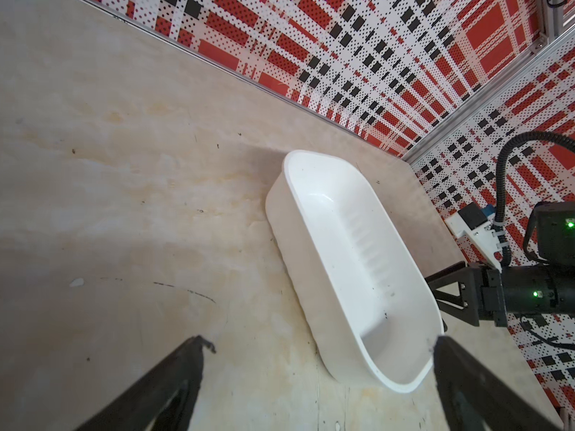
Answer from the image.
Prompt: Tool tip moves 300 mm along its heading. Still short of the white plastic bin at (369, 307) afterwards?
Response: no

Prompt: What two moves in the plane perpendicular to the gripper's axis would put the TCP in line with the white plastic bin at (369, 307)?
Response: 71 mm to the right, then 156 mm down

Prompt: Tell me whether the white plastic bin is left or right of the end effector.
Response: right

